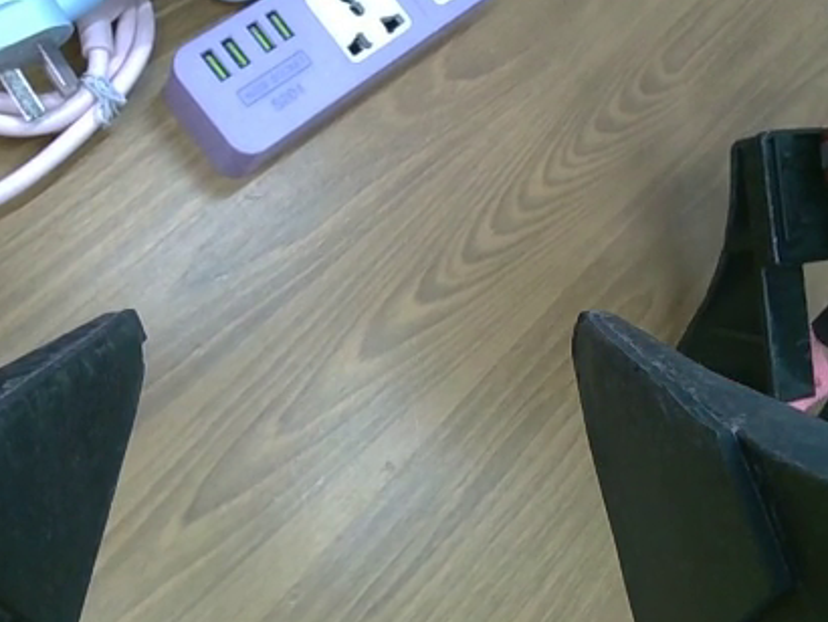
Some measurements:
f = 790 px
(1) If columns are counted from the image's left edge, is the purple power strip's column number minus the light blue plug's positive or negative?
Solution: Positive.
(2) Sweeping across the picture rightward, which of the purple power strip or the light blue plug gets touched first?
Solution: The light blue plug.
